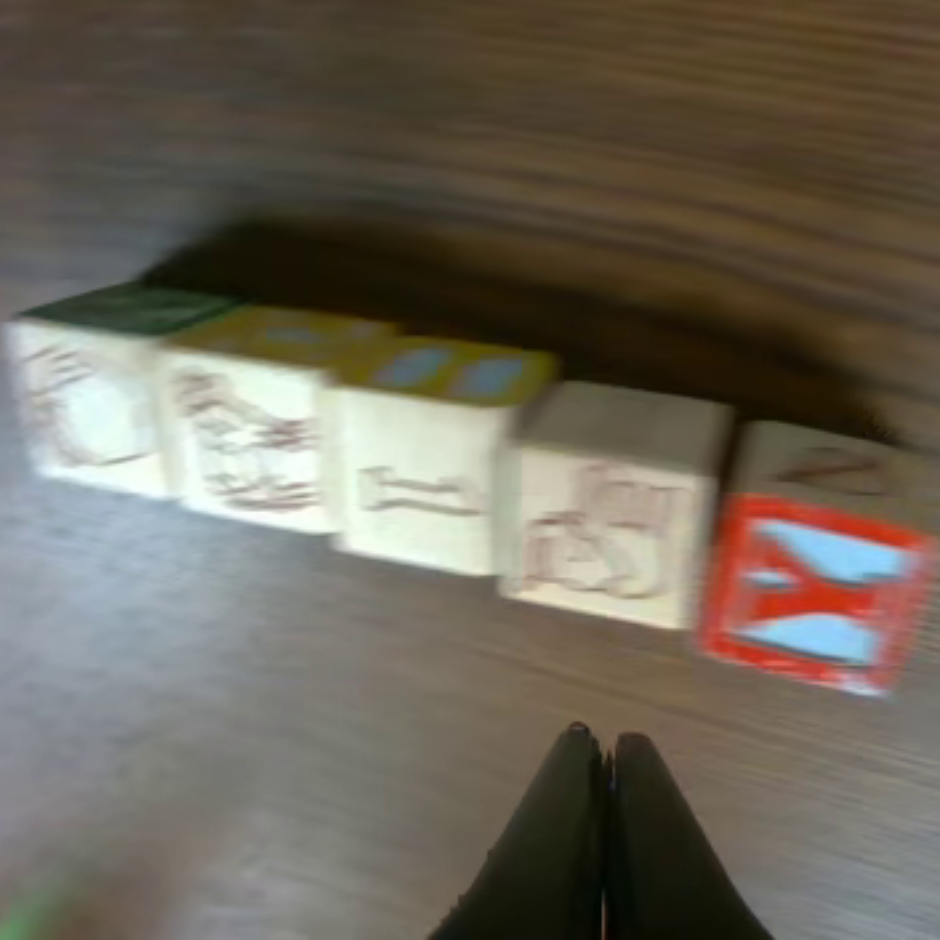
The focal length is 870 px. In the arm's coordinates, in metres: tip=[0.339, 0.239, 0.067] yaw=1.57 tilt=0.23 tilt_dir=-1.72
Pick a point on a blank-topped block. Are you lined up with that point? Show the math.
Blank-topped block: at (616, 451)
Where the gripper would land: (665, 575)
Gap right in the picture ≈ -0.008 m
Gap up in the picture ≈ 0.019 m
Picture right, in the arm's axes = (cos(yaw), sin(yaw)) = (cos(1.57), sin(1.57)) = (0.001, 1.000)
Picture up, in the arm's axes = (-sin(yaw), cos(yaw)) = (-1.000, 0.001)
Move = gap right × picture right + gap up × picture up = -0.008 × (0.001, 1.000) + 0.019 × (-1.000, 0.001) = (-0.019, -0.008) m
New position = tip + move = (0.339, 0.239) + (-0.019, -0.008) = (0.320, 0.231) m
Length of the move = √((-0.019)² + (-0.008)²) = 0.021 m
Lined up (within 0.02 m)? 0.021 ≥ 0.02, so no
